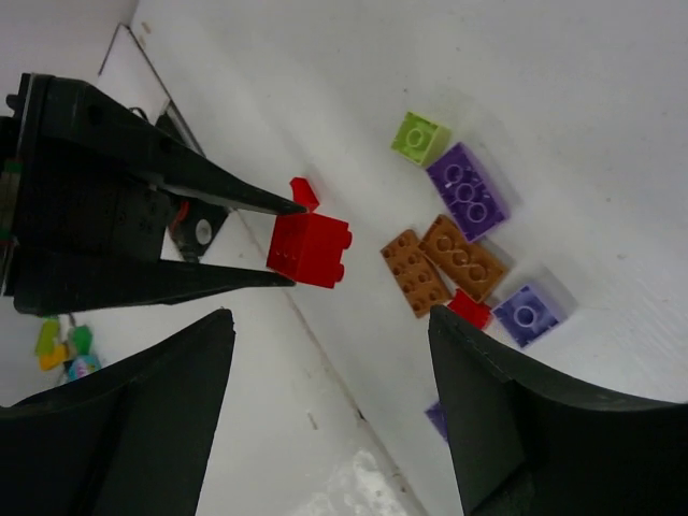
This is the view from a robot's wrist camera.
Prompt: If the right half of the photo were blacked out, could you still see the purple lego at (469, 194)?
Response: no

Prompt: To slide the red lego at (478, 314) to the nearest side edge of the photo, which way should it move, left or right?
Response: right

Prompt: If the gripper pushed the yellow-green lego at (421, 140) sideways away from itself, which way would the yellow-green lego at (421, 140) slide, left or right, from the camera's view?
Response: right

